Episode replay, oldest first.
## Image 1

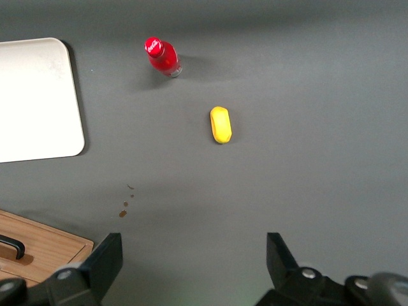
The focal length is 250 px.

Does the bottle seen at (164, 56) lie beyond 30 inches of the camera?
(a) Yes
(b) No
b
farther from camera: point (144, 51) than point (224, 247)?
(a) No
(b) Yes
a
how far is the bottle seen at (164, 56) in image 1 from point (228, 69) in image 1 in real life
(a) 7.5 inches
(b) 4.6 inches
a
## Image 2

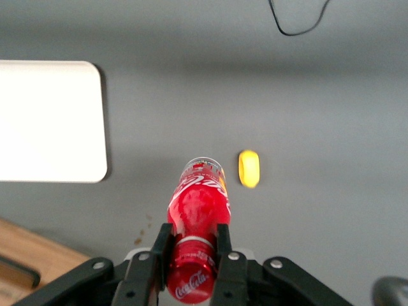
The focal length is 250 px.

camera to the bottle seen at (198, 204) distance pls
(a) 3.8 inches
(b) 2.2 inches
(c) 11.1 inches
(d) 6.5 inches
d
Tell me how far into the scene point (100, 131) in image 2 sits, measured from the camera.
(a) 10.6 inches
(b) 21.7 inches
b
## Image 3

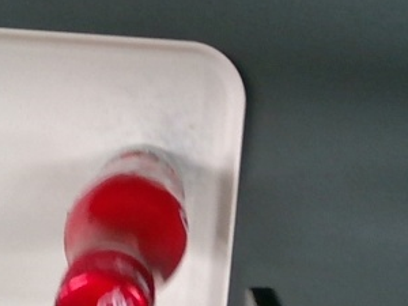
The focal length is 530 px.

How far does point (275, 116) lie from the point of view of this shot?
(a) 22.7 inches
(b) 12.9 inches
b
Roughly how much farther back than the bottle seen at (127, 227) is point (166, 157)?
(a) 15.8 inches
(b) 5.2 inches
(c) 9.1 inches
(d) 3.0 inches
b
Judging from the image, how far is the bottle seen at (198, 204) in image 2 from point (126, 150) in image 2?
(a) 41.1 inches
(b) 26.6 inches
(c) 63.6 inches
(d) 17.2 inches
d
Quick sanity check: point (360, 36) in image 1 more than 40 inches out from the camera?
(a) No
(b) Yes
a
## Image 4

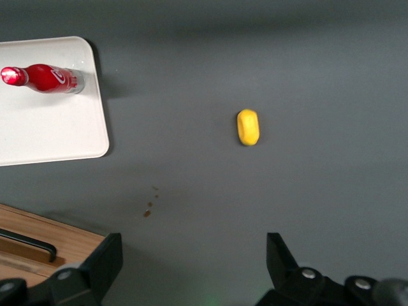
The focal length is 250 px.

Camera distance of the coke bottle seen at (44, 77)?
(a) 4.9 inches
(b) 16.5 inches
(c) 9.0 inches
b
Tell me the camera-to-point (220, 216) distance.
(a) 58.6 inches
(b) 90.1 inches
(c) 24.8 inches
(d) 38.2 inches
c
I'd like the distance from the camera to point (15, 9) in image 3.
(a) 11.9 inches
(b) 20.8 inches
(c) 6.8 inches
a
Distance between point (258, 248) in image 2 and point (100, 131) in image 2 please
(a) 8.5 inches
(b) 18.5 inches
b
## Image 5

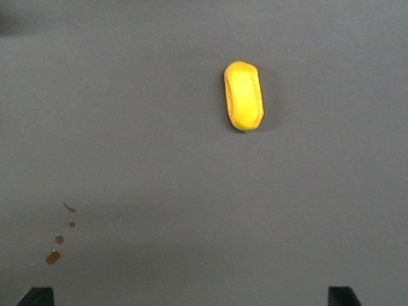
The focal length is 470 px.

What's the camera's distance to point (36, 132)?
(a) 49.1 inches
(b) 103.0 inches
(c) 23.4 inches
c
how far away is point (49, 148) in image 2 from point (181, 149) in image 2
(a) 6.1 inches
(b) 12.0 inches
b
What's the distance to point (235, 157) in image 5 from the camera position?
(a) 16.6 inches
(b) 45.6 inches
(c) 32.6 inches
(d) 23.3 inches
d
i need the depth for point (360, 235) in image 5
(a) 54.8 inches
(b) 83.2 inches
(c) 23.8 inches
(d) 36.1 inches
c
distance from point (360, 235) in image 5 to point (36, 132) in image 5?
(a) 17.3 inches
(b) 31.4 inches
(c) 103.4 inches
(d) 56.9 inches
a
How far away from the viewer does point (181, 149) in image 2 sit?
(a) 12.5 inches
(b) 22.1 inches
b
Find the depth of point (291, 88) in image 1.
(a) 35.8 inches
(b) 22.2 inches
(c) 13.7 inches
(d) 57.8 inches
b
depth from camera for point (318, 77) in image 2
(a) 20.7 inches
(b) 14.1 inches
a
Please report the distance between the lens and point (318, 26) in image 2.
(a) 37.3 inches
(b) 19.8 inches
b
